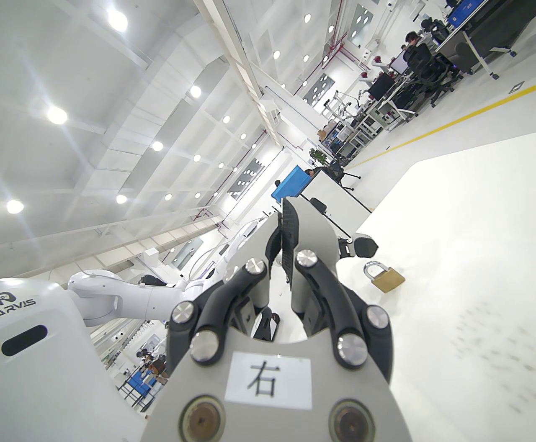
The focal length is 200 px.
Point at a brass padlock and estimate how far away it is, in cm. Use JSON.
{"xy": [387, 280], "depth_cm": 33.7}
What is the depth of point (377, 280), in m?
0.344
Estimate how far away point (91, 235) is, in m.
3.804
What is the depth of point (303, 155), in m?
6.407
